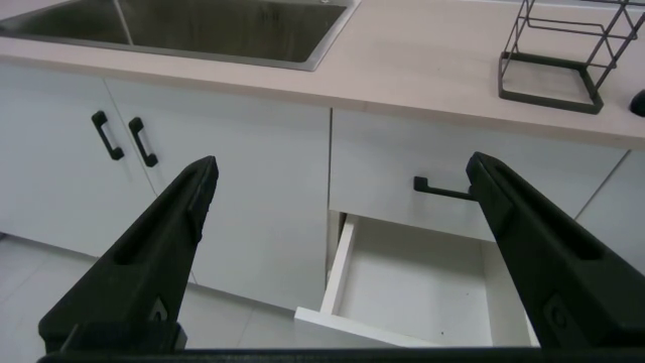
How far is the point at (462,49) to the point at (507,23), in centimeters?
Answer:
approximately 21.0cm
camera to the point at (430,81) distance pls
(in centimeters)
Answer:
approximately 47.5cm
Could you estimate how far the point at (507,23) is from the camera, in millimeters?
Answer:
approximately 685mm
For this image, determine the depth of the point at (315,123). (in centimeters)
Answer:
approximately 48.5cm
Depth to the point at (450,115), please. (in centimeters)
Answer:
approximately 41.1cm
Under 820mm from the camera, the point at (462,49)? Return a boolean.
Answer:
true
